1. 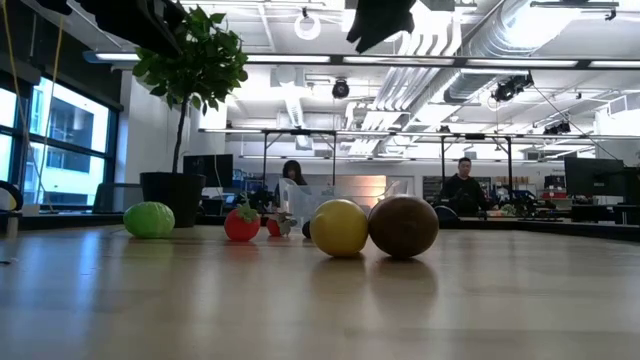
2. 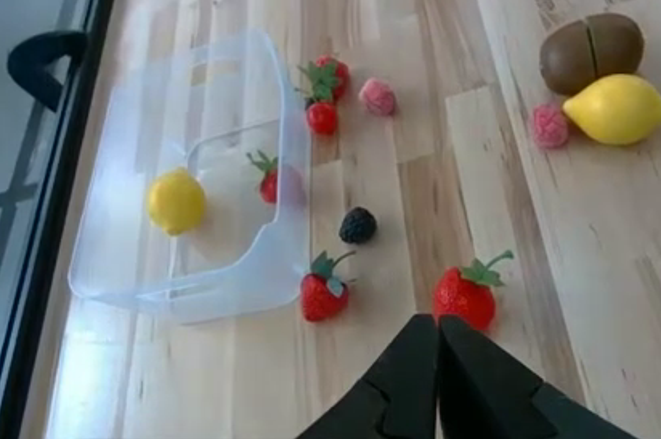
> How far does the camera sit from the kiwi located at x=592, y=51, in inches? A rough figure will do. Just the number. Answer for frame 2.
13
